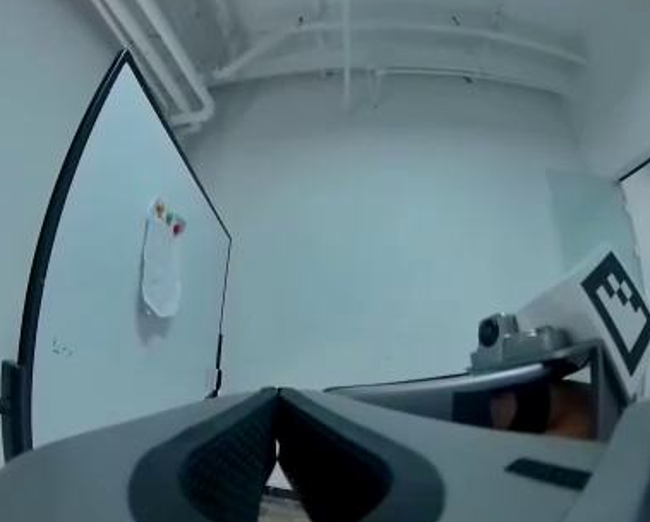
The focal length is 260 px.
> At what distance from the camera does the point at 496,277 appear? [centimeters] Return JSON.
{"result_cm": 165.2}
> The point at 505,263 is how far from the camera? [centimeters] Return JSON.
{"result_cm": 167.9}
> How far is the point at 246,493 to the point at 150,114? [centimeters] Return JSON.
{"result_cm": 66.9}
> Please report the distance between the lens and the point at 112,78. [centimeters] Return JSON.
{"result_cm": 30.1}
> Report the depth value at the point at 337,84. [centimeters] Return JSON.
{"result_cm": 223.5}
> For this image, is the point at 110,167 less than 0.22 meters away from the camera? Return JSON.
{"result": false}
